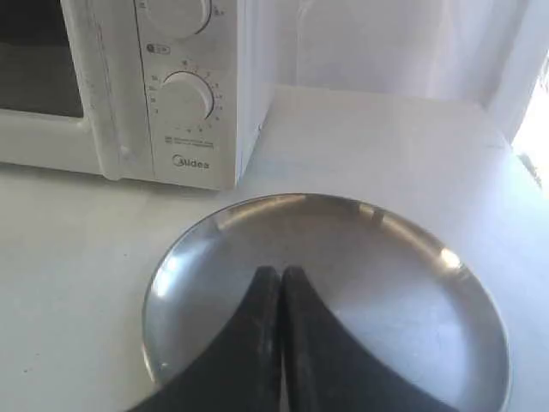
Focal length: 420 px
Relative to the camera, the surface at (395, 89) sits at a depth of 84 cm.
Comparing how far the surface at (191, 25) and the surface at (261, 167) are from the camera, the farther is the surface at (261, 167).
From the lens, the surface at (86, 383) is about 26 cm away.
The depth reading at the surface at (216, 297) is 32 cm.
